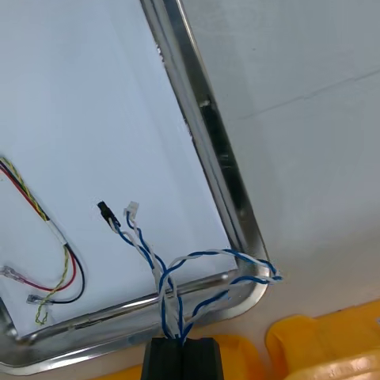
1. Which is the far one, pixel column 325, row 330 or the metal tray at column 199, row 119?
Pixel column 325, row 330, it's more distant.
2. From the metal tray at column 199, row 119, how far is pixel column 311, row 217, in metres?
Roughly 0.123m.
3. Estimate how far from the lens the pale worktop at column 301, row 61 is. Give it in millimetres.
I'd estimate 229mm.
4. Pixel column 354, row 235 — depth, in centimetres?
It's roughly 25.7cm from the lens.
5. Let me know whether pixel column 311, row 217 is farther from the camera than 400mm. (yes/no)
No.
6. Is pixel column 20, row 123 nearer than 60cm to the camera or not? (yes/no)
Yes.
